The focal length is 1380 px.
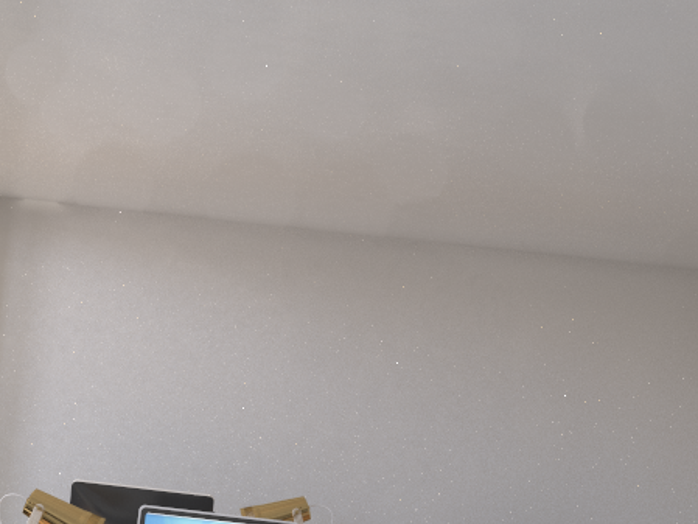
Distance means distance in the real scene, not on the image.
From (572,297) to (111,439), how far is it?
2.13 meters

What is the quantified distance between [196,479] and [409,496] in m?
0.94

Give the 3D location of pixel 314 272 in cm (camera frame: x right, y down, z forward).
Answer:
(-15, 5, 616)

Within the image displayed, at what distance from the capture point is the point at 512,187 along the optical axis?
14.0 feet

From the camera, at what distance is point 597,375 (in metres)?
6.24

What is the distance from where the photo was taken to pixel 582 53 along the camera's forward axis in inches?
99.2

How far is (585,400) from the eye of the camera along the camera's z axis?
6.22 meters

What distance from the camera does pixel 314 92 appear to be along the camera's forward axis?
10.1 feet

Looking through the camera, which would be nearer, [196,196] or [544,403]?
[196,196]

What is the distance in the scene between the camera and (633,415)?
6239 millimetres

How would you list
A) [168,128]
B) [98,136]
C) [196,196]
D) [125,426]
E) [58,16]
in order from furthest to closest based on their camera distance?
[125,426] → [196,196] → [98,136] → [168,128] → [58,16]

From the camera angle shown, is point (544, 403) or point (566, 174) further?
point (544, 403)

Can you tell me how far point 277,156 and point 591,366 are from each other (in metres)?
2.62

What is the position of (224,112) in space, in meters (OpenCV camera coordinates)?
(-0.31, -0.37, 3.43)

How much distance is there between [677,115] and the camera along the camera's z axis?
299 centimetres

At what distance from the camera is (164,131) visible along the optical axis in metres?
3.80

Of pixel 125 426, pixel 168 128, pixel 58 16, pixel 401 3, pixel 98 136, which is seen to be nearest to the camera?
pixel 401 3

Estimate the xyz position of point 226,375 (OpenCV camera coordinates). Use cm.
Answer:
(-54, 50, 609)

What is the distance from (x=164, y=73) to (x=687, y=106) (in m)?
1.10

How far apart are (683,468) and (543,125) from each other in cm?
340

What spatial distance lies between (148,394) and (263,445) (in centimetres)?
56

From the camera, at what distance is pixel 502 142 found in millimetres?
3498

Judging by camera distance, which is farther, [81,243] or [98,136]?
[81,243]
